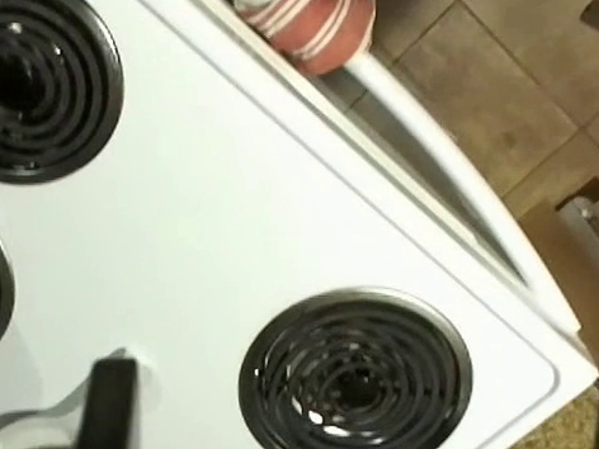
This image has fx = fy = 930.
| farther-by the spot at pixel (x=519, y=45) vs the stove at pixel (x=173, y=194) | 35 inches |
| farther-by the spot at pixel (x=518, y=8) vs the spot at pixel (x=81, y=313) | 33 inches |
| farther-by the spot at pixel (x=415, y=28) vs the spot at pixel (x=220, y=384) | 31 inches |
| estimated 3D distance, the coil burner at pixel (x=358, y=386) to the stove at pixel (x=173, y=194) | 11 inches |
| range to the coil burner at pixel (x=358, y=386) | 37 inches |
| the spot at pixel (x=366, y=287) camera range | 35 inches |
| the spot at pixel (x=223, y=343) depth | 36 inches |
